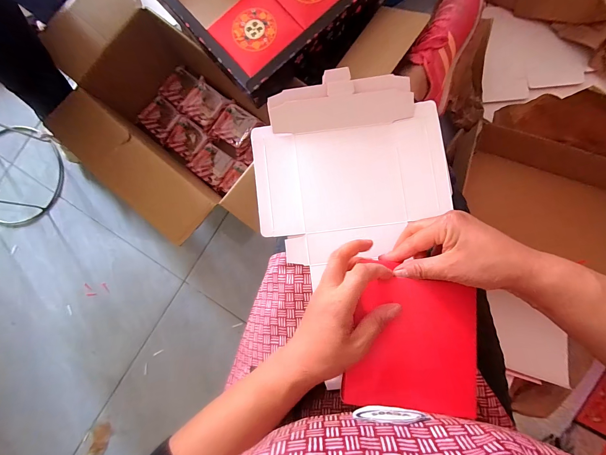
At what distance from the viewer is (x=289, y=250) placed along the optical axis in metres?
0.340

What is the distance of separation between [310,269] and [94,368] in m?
0.771

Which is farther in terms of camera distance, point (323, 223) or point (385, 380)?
point (323, 223)

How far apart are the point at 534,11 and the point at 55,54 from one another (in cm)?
103.7

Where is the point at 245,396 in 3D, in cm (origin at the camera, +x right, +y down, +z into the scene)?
(-5.2, 15.6, 25.5)

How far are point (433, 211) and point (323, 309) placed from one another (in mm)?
190

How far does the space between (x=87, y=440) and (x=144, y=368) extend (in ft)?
0.789

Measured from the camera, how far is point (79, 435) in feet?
2.541

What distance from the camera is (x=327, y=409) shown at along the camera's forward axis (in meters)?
0.294

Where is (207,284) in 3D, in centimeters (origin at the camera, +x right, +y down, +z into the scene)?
(-25.0, 14.8, 72.6)

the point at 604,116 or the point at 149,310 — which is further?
the point at 149,310

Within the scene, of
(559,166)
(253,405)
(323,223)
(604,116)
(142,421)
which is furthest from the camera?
(142,421)

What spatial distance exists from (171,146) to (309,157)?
0.503 meters

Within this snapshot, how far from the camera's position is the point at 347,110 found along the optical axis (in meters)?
0.349

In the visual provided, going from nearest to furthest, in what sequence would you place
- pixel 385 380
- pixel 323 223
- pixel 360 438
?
pixel 360 438 → pixel 385 380 → pixel 323 223

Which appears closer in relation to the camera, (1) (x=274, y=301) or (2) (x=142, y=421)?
(1) (x=274, y=301)

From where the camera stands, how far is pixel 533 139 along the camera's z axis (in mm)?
598

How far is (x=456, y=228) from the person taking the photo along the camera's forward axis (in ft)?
0.827

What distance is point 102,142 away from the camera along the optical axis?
1.765 feet

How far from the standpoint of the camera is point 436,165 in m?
0.344

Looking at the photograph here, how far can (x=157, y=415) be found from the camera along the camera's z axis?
0.714m

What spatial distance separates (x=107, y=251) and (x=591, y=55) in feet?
4.253

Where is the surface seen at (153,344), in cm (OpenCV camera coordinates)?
(-38.6, 30.2, 71.9)
